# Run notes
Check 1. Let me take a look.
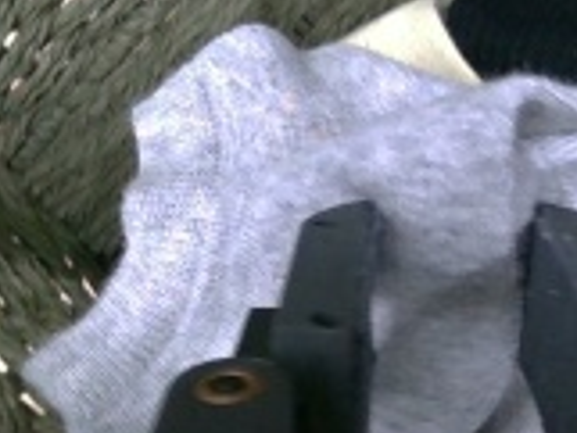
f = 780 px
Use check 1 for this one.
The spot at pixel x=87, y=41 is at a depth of 184 mm.
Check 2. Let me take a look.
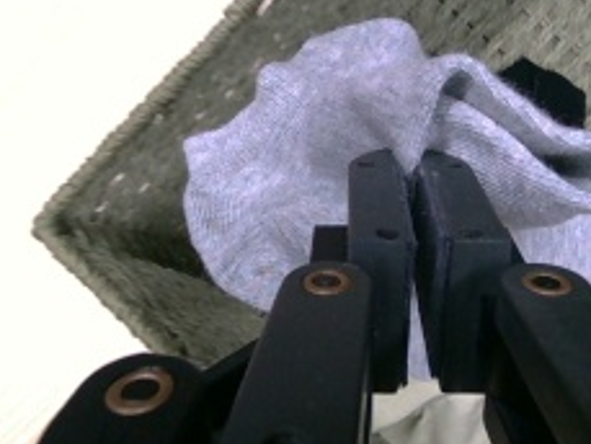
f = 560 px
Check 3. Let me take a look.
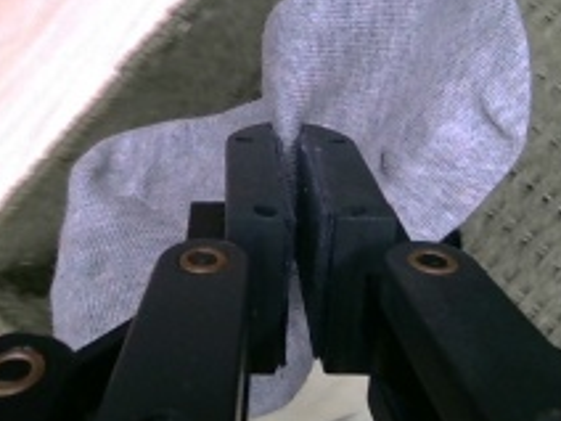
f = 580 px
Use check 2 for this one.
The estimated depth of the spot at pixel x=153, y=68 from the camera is 318 mm.
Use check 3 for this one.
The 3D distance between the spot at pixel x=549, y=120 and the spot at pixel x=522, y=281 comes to 83 mm.
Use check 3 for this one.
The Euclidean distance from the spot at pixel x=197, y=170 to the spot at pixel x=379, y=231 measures 80 mm.
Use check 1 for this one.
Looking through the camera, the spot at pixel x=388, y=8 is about 174 mm away.
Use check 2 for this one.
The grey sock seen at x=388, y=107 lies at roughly 125 mm from the camera.
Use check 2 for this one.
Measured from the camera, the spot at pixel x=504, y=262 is 82 mm away.
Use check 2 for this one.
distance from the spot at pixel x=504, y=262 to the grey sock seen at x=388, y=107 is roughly 55 mm
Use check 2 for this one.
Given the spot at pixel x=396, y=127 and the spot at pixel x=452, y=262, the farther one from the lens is the spot at pixel x=396, y=127.
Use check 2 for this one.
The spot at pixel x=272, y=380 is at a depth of 61 mm.
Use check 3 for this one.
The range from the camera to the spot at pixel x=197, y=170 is 155 mm.
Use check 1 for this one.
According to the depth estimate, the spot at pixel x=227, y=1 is 186 mm from the camera.
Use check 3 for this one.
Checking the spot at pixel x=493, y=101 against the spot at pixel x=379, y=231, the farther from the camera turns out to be the spot at pixel x=493, y=101.
